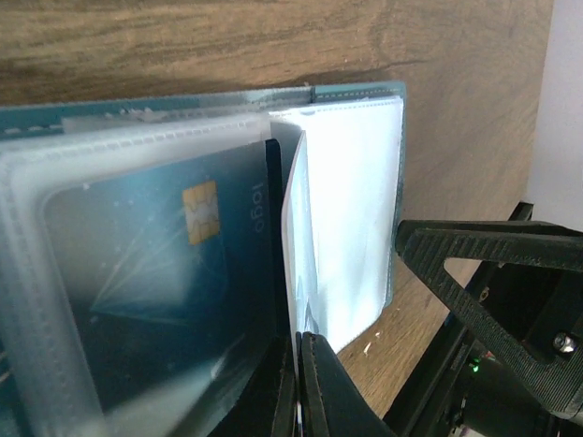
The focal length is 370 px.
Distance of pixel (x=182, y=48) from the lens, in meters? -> 0.081
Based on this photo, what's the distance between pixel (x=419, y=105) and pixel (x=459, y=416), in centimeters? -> 26.5
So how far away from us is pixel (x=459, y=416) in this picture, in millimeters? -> 300
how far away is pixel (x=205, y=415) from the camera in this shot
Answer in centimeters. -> 7.9
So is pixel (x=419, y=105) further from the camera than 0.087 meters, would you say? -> Yes
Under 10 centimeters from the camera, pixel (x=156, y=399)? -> Yes
